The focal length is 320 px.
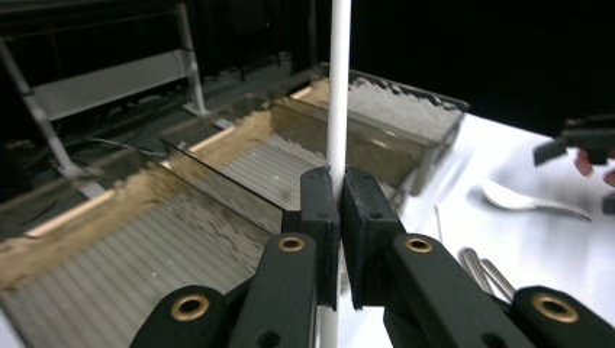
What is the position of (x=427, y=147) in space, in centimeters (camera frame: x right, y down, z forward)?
(13.7, -3.1, 36.2)

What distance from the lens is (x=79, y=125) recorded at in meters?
1.720

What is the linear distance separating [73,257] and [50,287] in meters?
0.033

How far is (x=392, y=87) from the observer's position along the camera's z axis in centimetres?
51.7

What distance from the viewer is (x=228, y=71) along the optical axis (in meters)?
2.381

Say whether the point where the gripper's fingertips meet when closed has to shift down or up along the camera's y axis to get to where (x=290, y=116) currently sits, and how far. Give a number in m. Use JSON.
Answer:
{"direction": "up", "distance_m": 0.087}

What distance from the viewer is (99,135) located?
1.679 m

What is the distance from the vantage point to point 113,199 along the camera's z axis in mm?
346

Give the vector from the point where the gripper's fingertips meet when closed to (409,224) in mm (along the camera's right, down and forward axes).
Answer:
(110, 51, 256)

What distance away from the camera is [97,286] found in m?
0.295

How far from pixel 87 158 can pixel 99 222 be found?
1464mm

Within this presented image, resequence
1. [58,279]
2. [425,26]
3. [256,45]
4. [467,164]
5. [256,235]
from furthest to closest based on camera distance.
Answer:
[256,45] → [425,26] → [467,164] → [58,279] → [256,235]

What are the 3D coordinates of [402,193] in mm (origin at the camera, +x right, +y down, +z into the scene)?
(98, 20, 326)

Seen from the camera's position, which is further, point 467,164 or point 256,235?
point 467,164

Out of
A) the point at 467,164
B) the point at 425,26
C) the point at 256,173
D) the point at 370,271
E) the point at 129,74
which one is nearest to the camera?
the point at 370,271

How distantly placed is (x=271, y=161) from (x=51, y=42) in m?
1.708

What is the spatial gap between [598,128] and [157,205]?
0.513 metres

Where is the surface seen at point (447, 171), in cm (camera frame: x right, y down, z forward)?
(20.0, -0.3, 44.9)

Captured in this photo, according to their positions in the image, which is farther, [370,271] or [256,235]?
[256,235]

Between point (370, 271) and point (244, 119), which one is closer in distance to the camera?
point (370, 271)

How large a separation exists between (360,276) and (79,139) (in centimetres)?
198.9

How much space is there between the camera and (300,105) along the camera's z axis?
431 mm

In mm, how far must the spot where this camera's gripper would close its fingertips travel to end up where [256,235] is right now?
169

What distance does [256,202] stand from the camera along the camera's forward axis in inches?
11.73

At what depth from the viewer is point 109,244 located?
33.1 centimetres

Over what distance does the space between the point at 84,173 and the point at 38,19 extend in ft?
5.522

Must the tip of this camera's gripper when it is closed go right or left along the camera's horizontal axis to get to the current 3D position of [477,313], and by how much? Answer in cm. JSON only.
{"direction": "right", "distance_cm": 1.8}
